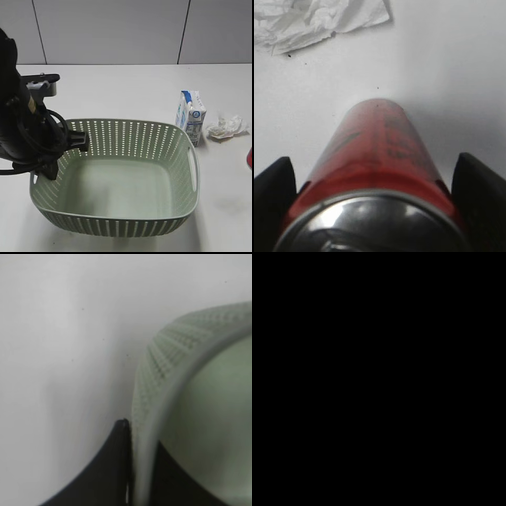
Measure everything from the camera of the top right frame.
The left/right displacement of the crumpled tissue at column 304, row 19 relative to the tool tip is 43 mm to the left.
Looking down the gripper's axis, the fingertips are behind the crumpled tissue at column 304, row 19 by 87 mm.
